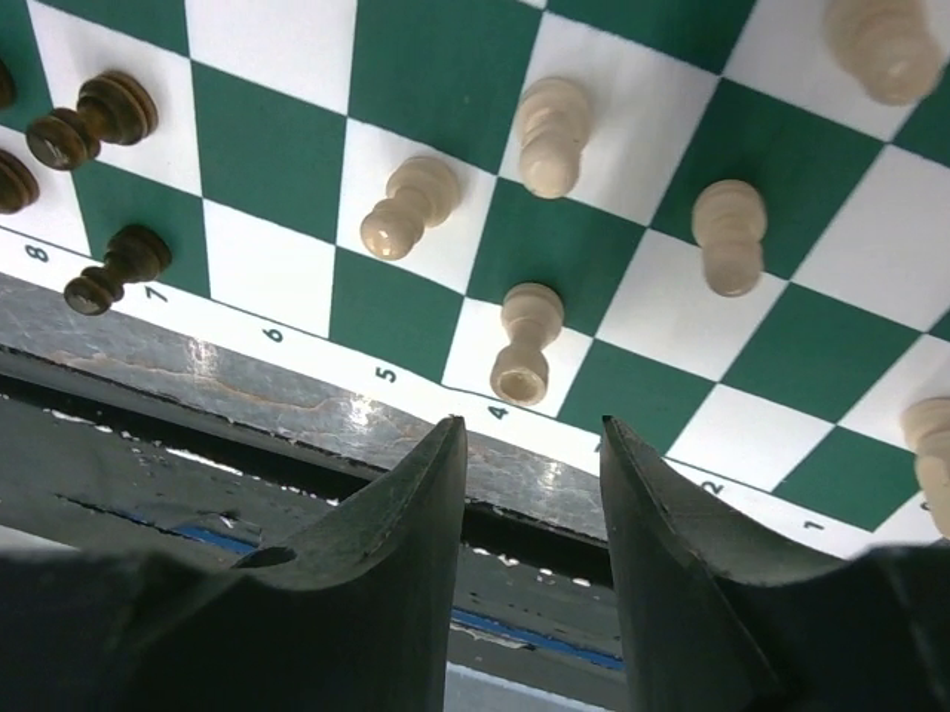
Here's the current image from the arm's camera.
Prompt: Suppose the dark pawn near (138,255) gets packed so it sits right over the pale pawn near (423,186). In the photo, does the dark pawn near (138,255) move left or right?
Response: Right

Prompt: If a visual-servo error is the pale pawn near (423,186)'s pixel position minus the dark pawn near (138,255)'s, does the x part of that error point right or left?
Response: Right

